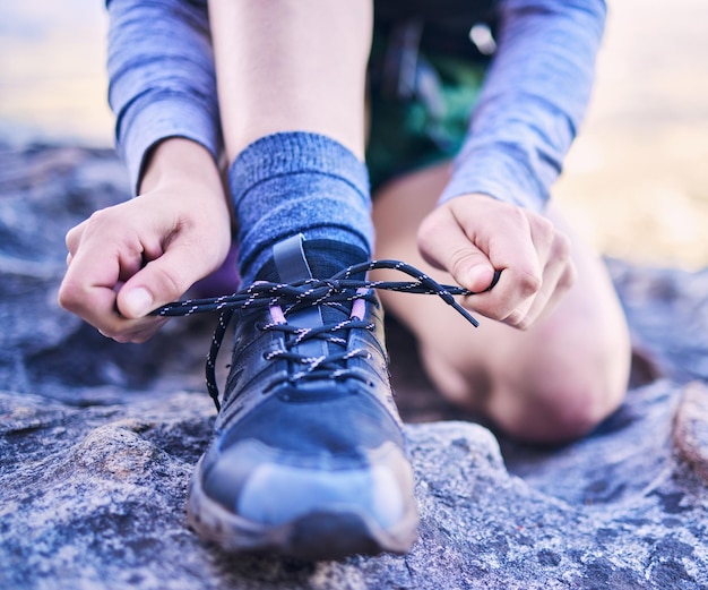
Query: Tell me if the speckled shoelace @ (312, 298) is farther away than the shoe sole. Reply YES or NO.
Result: YES
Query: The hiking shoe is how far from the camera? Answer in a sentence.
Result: In camera coordinates, the hiking shoe has a depth of 44.6 cm.
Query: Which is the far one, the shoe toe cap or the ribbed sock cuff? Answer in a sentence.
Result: Of the shoe toe cap and the ribbed sock cuff, the more distant from the viewpoint is the ribbed sock cuff.
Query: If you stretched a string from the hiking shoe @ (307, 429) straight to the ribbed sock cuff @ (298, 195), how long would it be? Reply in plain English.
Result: Straight-line distance, the hiking shoe @ (307, 429) to the ribbed sock cuff @ (298, 195): 18.5 cm.
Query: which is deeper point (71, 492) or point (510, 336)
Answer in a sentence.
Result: Out of point (71, 492) and point (510, 336), the one further from the camera is point (510, 336).
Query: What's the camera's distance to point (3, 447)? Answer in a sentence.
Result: The camera is separated from point (3, 447) by 56.6 cm.
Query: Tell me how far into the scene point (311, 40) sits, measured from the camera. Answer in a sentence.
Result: The camera depth at point (311, 40) is 61.6 cm.
